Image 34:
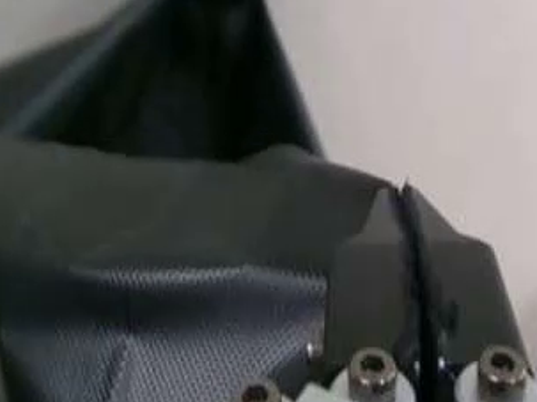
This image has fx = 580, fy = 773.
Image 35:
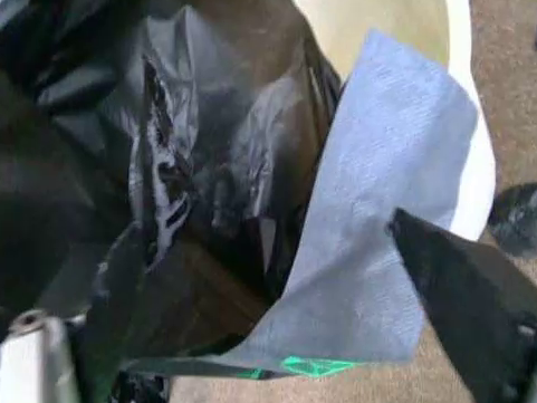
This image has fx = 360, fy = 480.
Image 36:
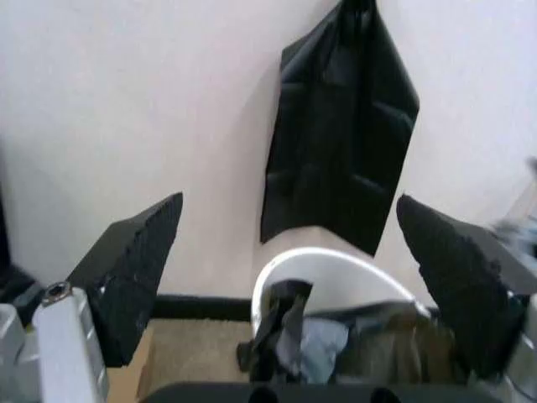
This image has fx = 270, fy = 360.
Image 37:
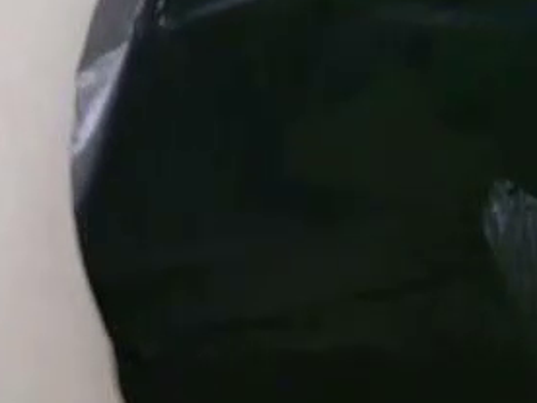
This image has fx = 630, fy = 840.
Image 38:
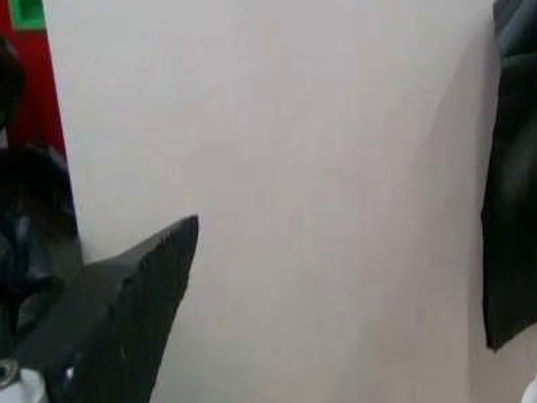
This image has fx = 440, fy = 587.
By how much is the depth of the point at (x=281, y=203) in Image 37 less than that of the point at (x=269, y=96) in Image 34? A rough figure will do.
6 centimetres.
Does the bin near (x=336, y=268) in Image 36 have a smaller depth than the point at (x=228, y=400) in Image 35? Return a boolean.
True
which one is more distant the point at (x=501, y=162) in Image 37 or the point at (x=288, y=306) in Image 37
The point at (x=288, y=306) in Image 37.
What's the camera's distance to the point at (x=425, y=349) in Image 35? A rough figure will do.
46 centimetres.
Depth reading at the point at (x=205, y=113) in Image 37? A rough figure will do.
36 centimetres.
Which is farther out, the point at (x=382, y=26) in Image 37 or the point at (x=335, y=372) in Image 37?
The point at (x=335, y=372) in Image 37.
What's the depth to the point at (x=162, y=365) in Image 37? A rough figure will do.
41 centimetres.
